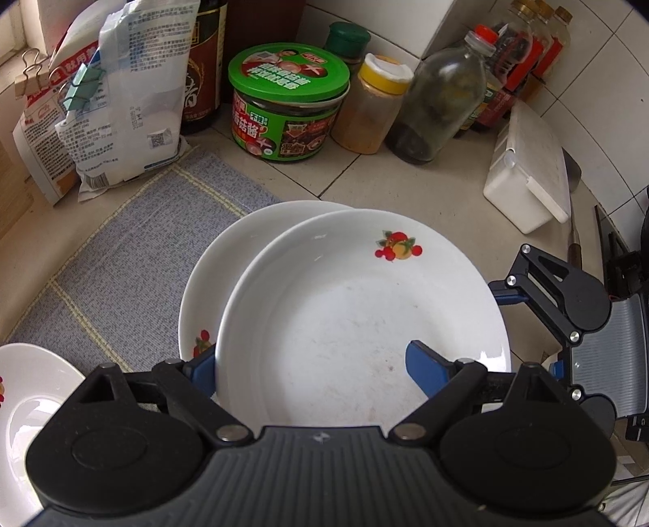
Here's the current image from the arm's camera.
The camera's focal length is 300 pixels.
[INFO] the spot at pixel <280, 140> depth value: 231 mm
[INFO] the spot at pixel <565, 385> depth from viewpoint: 135 mm
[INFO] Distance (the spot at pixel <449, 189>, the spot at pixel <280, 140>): 195 mm
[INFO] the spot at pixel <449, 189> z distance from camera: 310 mm
